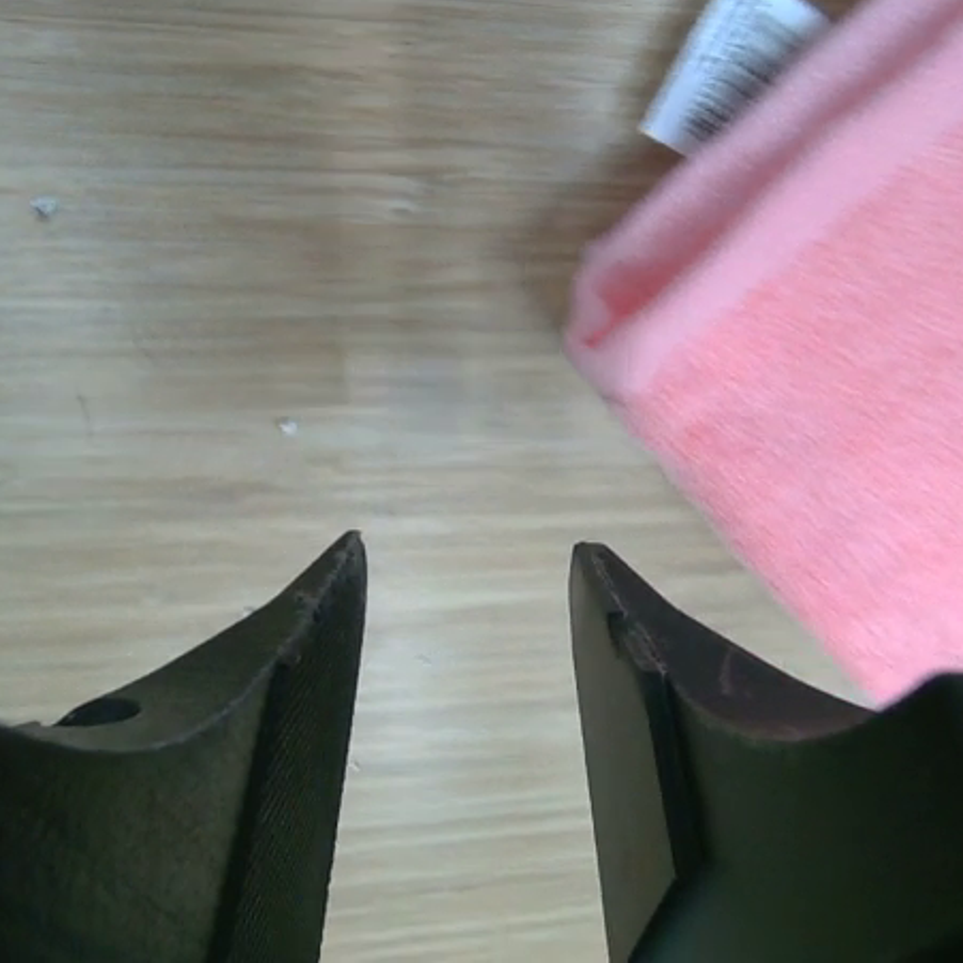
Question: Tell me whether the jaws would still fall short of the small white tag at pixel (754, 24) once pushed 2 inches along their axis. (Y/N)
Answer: Y

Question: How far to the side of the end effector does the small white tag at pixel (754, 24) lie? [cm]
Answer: right 5.1

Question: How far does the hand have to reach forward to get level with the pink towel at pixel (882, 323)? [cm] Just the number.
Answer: 4.4

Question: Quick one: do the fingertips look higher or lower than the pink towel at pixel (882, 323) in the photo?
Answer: lower

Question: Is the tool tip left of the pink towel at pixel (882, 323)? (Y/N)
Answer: Y

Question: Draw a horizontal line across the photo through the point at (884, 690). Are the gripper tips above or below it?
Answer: above

